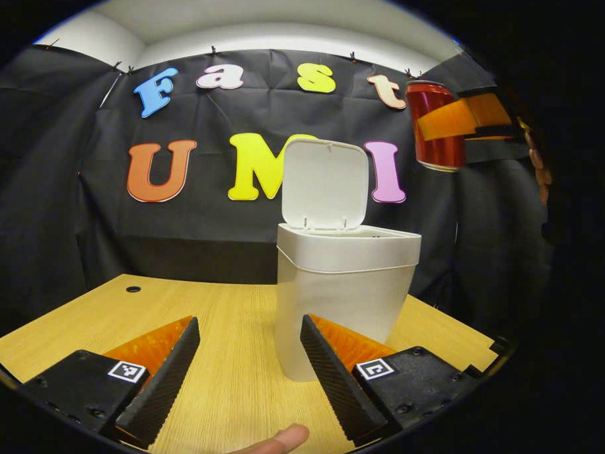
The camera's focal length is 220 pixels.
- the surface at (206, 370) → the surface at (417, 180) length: 100 centimeters
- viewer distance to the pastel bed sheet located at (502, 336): no pastel bed sheet in this image
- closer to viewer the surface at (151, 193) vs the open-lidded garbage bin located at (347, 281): the open-lidded garbage bin located at (347, 281)
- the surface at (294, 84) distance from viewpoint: 74 centimeters
